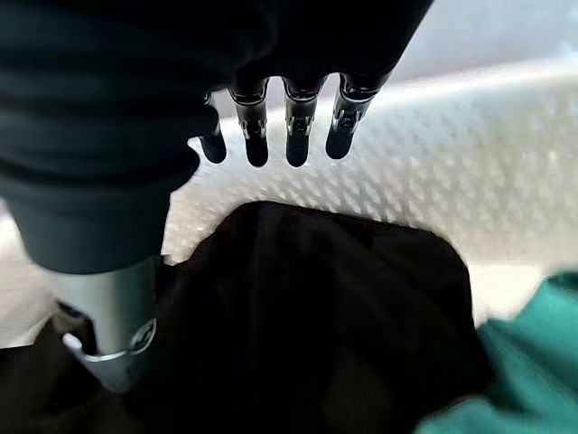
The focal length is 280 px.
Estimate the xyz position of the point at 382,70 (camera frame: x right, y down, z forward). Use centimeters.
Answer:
(3.2, -4.8, 8.6)

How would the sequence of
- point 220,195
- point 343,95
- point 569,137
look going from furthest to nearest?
point 220,195, point 569,137, point 343,95

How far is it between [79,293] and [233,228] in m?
0.143

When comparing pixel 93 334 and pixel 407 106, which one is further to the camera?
pixel 407 106

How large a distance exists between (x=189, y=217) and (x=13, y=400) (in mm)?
155

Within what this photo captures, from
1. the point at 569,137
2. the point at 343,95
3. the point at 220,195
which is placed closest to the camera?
the point at 343,95

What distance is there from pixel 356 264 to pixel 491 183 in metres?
0.104

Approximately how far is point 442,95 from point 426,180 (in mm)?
52

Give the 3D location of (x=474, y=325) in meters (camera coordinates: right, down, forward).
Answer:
(0.102, 0.048, 0.145)

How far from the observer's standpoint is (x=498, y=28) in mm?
294

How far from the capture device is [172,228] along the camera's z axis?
0.250 meters

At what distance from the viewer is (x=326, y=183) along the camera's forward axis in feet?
0.700

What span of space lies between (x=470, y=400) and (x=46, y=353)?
7.47 inches

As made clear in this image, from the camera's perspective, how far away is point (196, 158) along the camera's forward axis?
0.210 ft

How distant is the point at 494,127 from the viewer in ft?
0.549

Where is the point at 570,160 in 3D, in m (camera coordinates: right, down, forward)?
(0.171, -0.040, 0.162)

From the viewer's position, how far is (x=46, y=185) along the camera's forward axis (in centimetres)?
4.7

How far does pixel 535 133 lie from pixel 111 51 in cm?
21.3

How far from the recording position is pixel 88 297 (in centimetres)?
6.3

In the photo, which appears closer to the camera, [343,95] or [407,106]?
[343,95]

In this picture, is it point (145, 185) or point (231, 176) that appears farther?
point (231, 176)

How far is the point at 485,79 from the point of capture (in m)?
0.159

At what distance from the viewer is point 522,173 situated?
173 mm
